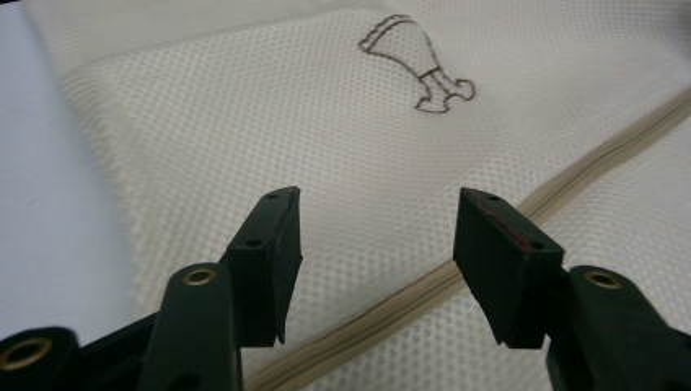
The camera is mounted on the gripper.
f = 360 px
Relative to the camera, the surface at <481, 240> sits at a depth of 9 centimetres.
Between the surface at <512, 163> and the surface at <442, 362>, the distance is 11 centimetres.
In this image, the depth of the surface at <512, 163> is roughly 18 centimetres.
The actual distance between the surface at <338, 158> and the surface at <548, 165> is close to 11 centimetres.
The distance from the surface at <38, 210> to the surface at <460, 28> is 27 centimetres.
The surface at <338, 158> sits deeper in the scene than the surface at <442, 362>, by 5 centimetres.
